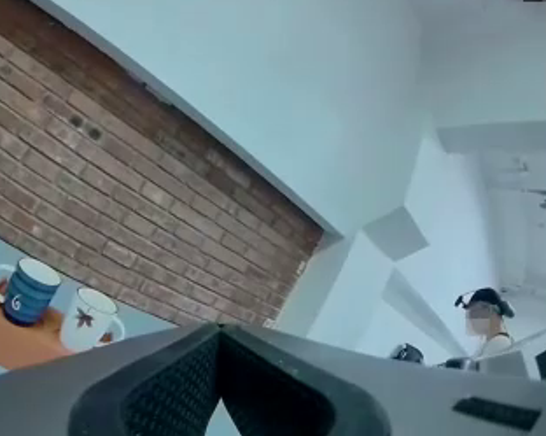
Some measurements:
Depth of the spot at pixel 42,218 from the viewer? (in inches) 23.6 inches
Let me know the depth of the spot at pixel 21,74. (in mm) 488 millimeters
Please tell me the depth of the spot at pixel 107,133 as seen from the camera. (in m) 0.685 meters
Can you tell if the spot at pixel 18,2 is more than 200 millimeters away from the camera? yes
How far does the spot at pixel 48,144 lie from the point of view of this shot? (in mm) 578 millimeters
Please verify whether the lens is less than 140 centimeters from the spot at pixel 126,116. yes
